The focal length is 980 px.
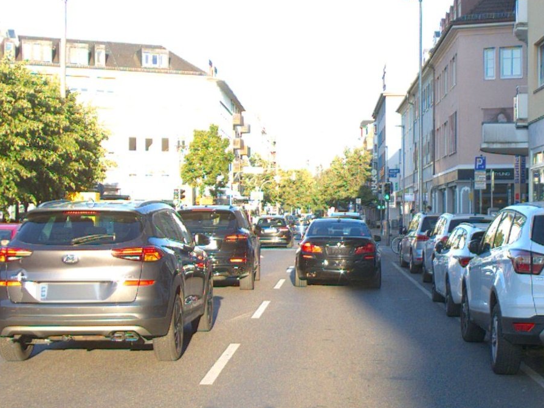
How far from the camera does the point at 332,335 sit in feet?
41.8

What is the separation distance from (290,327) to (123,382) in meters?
4.69

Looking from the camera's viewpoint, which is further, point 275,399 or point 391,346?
point 391,346

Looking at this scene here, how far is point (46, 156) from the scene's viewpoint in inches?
1563

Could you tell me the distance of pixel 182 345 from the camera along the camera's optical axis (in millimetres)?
10640

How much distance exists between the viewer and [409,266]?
98.3 ft

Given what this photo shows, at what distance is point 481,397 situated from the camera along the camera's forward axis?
27.6ft

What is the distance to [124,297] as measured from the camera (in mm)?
9738

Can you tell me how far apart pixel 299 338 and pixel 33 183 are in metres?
29.3

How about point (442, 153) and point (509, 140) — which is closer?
point (509, 140)

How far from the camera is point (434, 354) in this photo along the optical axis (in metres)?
11.1

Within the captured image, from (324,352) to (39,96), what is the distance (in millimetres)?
31321

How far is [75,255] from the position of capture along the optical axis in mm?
9722

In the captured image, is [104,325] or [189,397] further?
[104,325]

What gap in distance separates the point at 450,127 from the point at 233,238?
124ft

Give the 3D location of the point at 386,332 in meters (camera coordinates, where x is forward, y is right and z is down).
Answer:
(13.21, 1.55, 1.67)

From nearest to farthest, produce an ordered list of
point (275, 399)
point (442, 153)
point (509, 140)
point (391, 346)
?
point (275, 399) → point (391, 346) → point (509, 140) → point (442, 153)

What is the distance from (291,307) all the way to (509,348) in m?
7.55

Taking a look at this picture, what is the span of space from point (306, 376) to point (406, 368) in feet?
3.90

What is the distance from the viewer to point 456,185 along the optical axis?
54337 millimetres

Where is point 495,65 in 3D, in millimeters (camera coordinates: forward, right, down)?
(50863, 11724, -6943)

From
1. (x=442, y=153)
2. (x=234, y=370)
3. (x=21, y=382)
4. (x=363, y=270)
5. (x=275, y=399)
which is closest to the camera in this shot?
(x=275, y=399)

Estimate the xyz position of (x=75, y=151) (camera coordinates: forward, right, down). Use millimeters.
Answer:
(41346, -8084, -2091)
